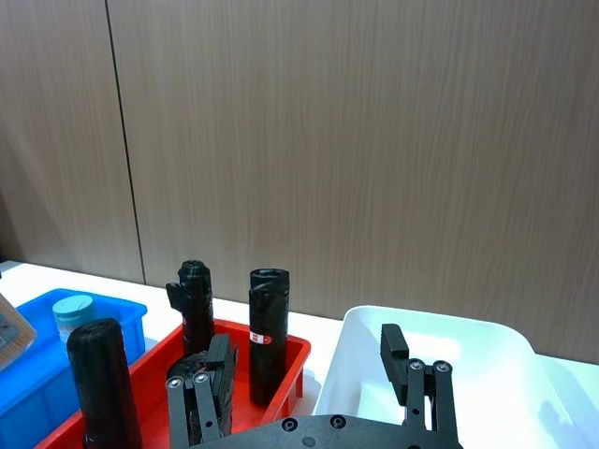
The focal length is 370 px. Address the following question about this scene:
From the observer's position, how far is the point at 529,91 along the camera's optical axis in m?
0.46

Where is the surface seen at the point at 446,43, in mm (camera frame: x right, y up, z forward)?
(191, 233, 468)

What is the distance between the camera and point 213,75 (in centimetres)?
57.7

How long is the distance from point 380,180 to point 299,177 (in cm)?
12.5

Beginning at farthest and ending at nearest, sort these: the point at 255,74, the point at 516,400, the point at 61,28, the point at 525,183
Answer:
the point at 61,28
the point at 255,74
the point at 525,183
the point at 516,400

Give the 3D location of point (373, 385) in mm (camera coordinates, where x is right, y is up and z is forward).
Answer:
(98, -206, 470)

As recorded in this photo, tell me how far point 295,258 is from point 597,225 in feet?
1.41

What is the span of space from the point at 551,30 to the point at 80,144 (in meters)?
0.76

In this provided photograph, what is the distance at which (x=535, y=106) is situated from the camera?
46.0 cm

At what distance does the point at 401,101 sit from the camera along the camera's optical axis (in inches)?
19.89

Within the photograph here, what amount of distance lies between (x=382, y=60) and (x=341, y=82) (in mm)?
62

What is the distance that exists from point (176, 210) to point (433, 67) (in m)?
0.48

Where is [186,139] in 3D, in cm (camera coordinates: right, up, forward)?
(-18.8, 14.5, 62.5)

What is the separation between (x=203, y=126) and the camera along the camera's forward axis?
1.994ft

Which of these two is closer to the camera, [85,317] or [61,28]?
[85,317]

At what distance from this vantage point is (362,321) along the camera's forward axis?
1.478 feet

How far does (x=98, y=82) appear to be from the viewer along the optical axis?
64.1cm

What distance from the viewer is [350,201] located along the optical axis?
0.57 metres

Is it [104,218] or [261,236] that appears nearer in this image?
[261,236]

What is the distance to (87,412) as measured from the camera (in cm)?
31.5

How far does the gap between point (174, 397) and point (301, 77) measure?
49.6 centimetres

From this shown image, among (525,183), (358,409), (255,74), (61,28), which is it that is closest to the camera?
(358,409)

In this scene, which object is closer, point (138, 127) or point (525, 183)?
point (525, 183)
